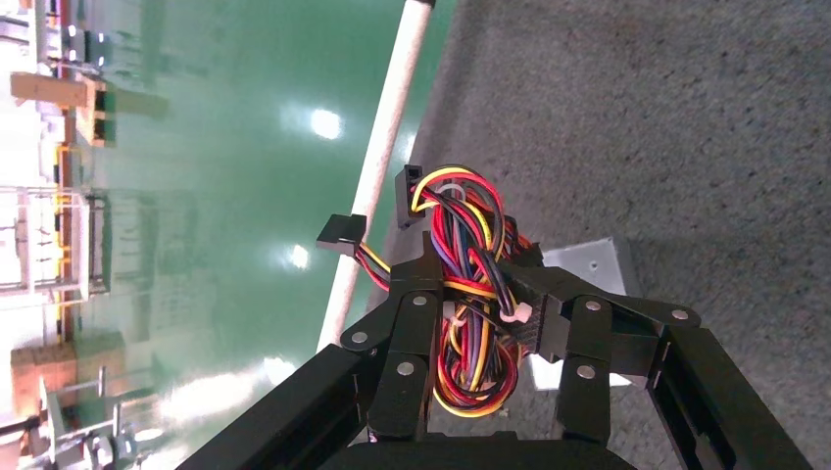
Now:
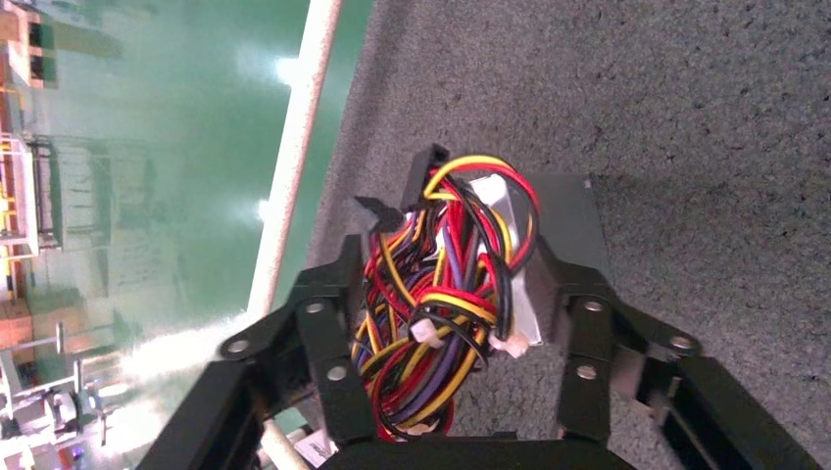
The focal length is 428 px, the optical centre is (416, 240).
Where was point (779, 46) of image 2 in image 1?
[776, 140]
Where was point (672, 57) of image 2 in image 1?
[689, 145]
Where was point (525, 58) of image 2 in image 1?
[563, 142]
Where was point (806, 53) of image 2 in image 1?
[799, 146]
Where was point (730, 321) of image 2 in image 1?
[758, 368]
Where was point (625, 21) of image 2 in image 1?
[647, 116]
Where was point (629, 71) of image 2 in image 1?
[653, 156]
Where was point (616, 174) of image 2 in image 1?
[648, 240]
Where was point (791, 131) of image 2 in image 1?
[793, 208]
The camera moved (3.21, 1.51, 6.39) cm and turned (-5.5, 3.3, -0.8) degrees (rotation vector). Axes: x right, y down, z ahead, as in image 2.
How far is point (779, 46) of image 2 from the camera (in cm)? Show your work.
In image 1: (776, 140)
Lens distortion: small
Corrected for the turn = (776, 140) rotated by (5.5, -3.3, 0.8) degrees = (746, 106)
Disparity in y = 106 - 46 = 60 px
Pixels from centre = 106 - 240 = -134 px
Depth = (focal length * move down - pixels from centre * move ahead) / disparity = (428 * 1.51 - (-134) * 6.39) / 60 = (646.28 - (-856.26)) / 60 = 1502.54 / 60 = 25.0 cm
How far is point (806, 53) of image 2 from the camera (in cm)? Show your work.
In image 1: (799, 146)
Lens distortion: small
Corrected for the turn = (799, 146) rotated by (5.5, -3.3, 0.8) degrees = (767, 113)
Disparity in y = 113 - 53 = 60 px
Pixels from centre = 113 - 240 = -127 px
Depth = (focal length * move down - pixels from centre * move ahead) / disparity = (428 * 1.51 - (-127) * 6.39) / 60 = (646.28 - (-811.53)) / 60 = 1457.81 / 60 = 24.3 cm
